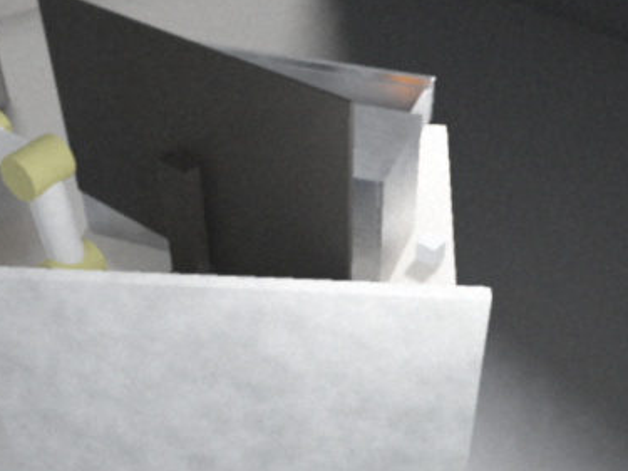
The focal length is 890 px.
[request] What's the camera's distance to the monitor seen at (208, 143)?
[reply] The camera is 1.12 m from the monitor seen at (208, 143).
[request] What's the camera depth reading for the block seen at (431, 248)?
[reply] It's 1.40 m away.
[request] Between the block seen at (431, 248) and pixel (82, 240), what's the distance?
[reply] Roughly 0.53 m in a straight line.
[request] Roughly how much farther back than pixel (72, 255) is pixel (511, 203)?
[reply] Around 1.53 m, I think.
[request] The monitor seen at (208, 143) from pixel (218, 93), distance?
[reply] I get 0.08 m.
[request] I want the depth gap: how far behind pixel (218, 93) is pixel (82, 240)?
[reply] Something like 0.21 m.
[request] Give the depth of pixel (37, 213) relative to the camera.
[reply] Maybe 1.19 m.
